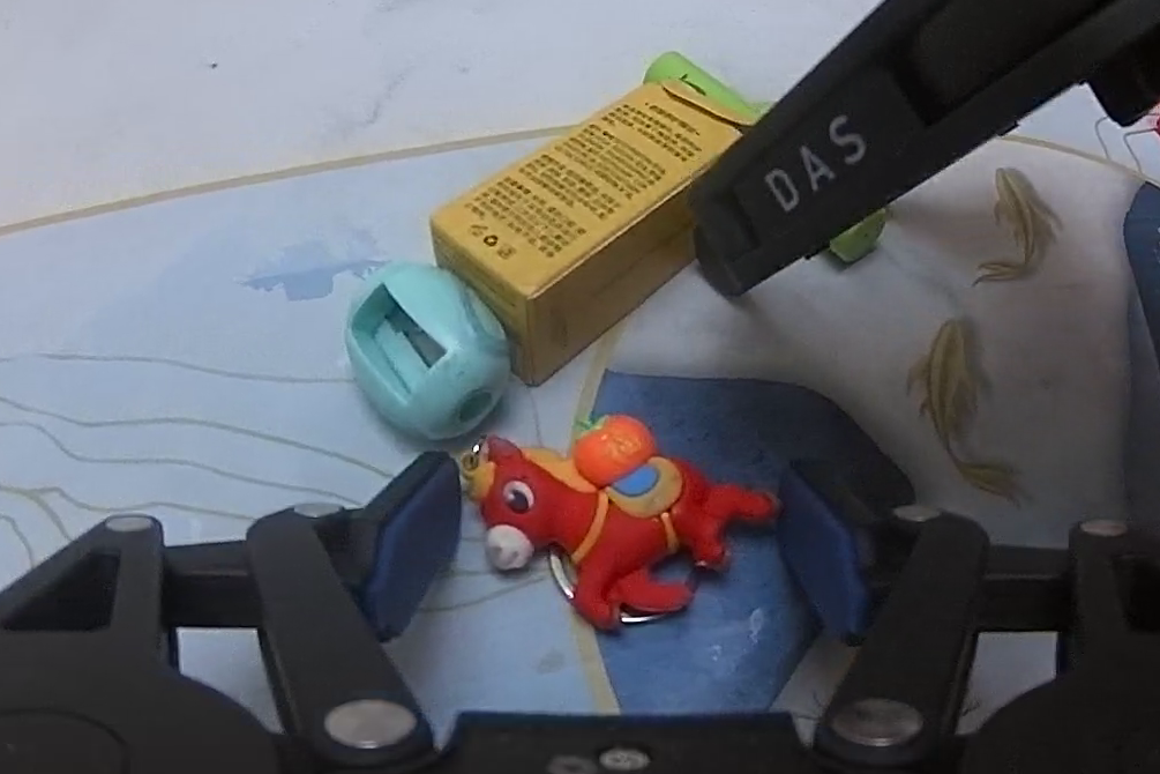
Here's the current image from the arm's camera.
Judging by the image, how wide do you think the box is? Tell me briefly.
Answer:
Best guess: 4.1 cm.
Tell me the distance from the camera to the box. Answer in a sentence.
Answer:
That's 17.5 cm.
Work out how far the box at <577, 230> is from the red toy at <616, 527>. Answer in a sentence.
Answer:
The distance is about 6.1 cm.
